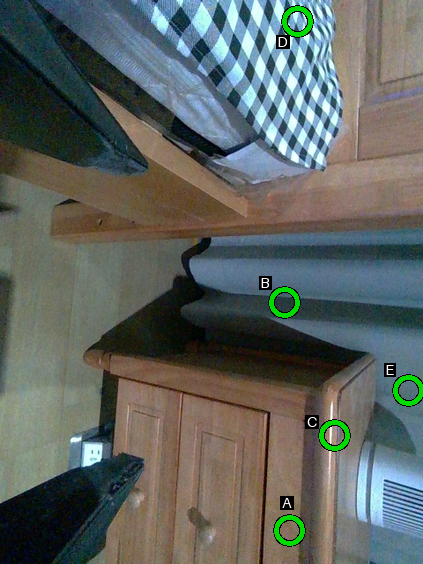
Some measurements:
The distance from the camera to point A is 43.5cm.
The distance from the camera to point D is 27.3cm.
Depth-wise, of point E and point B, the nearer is point E.
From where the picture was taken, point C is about 41.1cm away.
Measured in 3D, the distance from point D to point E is 69.8cm.
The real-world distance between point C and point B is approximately 45.4cm.
